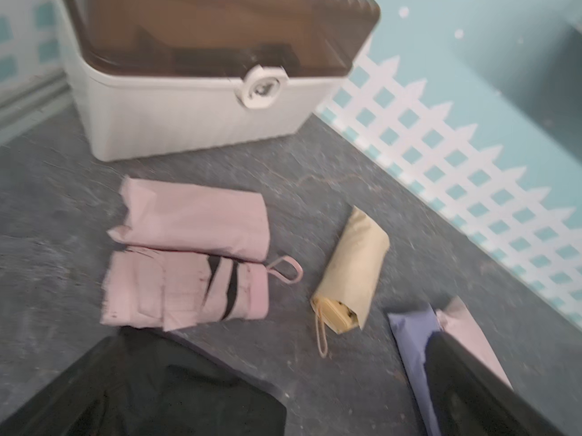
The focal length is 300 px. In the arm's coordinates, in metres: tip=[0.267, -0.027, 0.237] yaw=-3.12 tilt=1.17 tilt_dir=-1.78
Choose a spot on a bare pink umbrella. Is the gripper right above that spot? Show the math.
Bare pink umbrella: at (182, 292)
Where the gripper would land: (151, 399)
Error right in the picture ≈ 0.005 m
Error up in the picture ≈ 0.072 m
Picture right, in the arm's axes = (cos(yaw), sin(yaw)) = (cos(-3.12), sin(-3.12)) = (-1.000, -0.022)
Picture up, in the arm's axes = (-sin(yaw), cos(yaw)) = (0.022, -1.000)
Move = error right * picture right + error up * picture up = 0.005 * (-1.000, -0.022) + 0.072 * (0.022, -1.000) = (-0.003, -0.072) m
New position = tip + move = (0.267, -0.027) + (-0.003, -0.072) = (0.264, -0.099) m
Distance to move = sqrt((-0.003)^2 + (-0.072)^2) = 0.072 m
Lined up (within 0.02 m)? 0.072 >= 0.02, so no
